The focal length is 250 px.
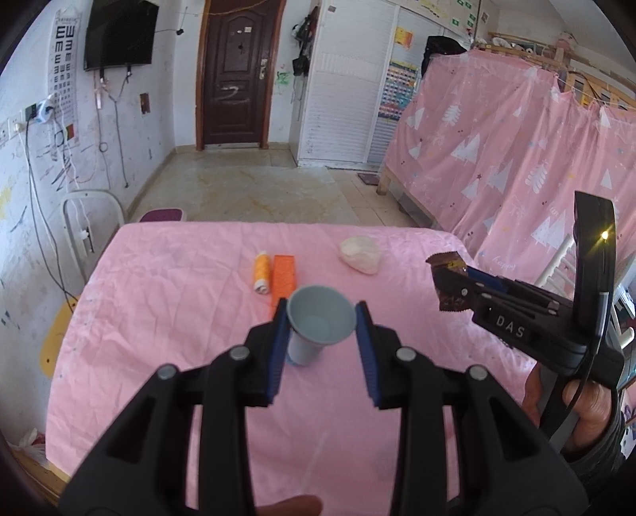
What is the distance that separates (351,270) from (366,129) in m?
2.45

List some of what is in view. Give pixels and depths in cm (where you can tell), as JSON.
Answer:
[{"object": "white-framed chair", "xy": [99, 194]}, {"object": "orange tube", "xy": [261, 272], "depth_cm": 26.5}, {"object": "white bag", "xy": [30, 449]}, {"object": "pink table", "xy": [167, 302], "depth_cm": 22.3}, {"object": "grey paper cup", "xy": [318, 324], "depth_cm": 11.9}, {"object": "pink curtain", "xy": [497, 159], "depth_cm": 108.7}]

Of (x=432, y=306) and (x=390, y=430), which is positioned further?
(x=432, y=306)

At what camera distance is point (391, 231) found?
0.39 meters

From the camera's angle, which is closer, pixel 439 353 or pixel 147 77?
pixel 439 353

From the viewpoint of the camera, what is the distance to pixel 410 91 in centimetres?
213.6

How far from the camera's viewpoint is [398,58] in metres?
1.85

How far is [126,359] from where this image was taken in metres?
0.16

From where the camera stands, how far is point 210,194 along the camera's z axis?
1817 millimetres

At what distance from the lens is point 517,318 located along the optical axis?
0.325 feet

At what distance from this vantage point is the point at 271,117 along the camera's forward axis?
254.7cm

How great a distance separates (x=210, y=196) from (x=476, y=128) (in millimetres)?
1998

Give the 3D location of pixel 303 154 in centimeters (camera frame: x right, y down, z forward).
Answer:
(-19.3, -99.1, 240.3)

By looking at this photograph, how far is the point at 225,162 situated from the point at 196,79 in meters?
1.09

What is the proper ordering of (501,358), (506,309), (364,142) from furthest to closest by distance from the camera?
(364,142)
(501,358)
(506,309)

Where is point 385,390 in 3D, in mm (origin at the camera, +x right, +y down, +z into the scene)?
(19, 42, 64)

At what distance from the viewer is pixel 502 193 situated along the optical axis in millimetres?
1059

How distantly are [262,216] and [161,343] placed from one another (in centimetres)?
155.8
